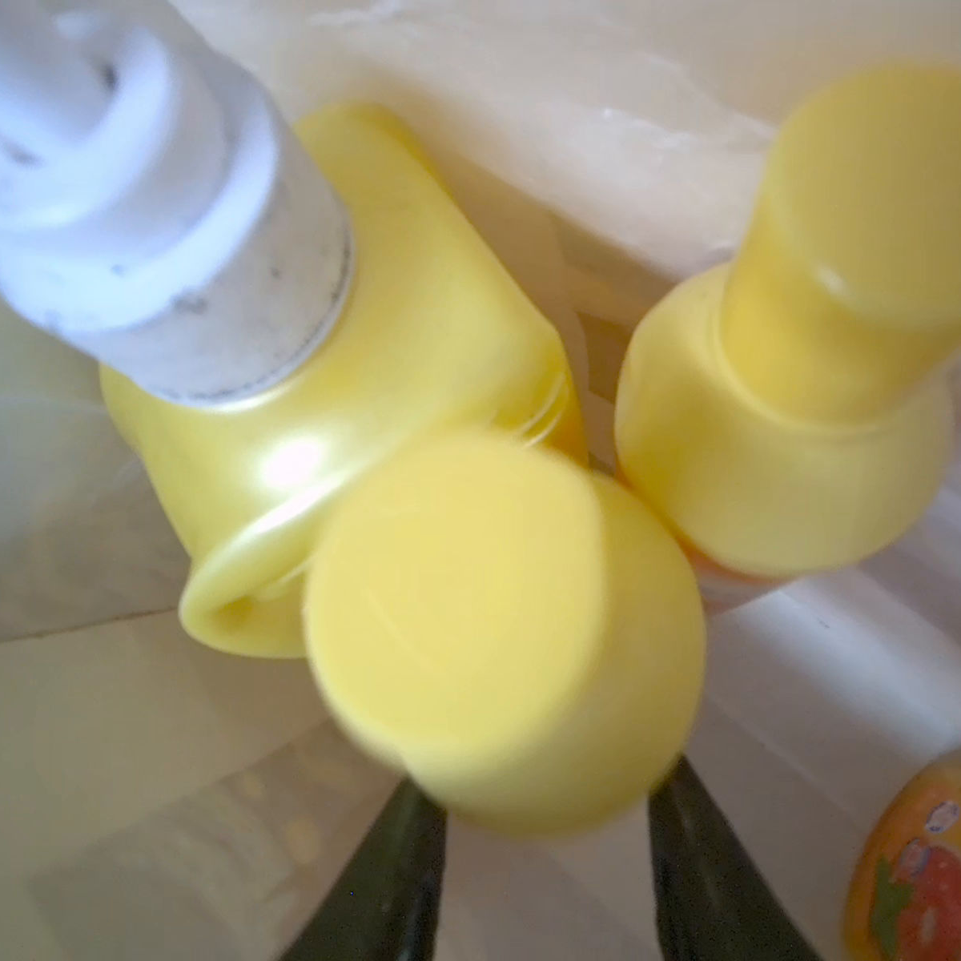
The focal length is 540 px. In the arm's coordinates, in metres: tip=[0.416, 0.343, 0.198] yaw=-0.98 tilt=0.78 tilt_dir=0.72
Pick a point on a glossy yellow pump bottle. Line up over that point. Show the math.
Glossy yellow pump bottle: at (439, 351)
Where the gripper would land: (549, 784)
Error right in the picture ≈ -0.012 m
Error up in the picture ≈ 0.060 m
Picture right, in the arm's axes = (cos(yaw), sin(yaw)) = (cos(-0.98), sin(-0.98)) = (0.557, -0.830)
Picture up, in the arm's axes = (-sin(yaw), cos(yaw)) = (0.830, 0.557)
Move = error right * picture right + error up * picture up = -0.012 * (0.557, -0.830) + 0.060 * (0.830, 0.557) = (0.043, 0.043) m
Goal = tip + move = (0.416, 0.343) + (0.043, 0.043) = (0.459, 0.386) m
Length of the move = sqrt(0.043^2 + 0.043^2) = 0.061 m
Lined up to begin with (within 0.02 m)? 0.061 >= 0.02, so no
